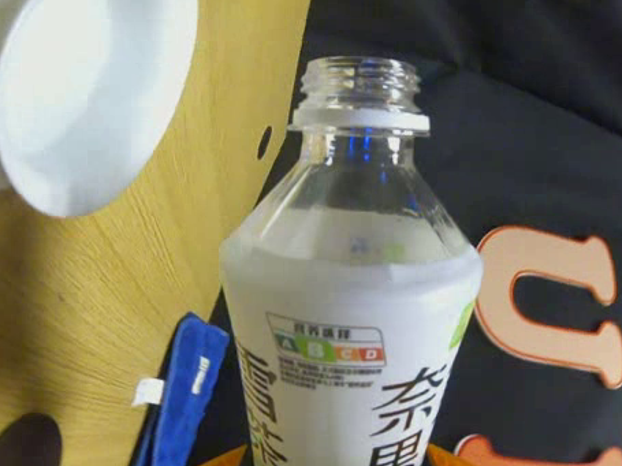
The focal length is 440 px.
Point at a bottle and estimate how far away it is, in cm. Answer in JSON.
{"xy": [349, 260], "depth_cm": 7.6}
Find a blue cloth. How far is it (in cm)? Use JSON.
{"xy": [197, 346], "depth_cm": 44.5}
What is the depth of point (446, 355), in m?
0.09
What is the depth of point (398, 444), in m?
0.09
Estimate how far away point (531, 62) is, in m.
0.72
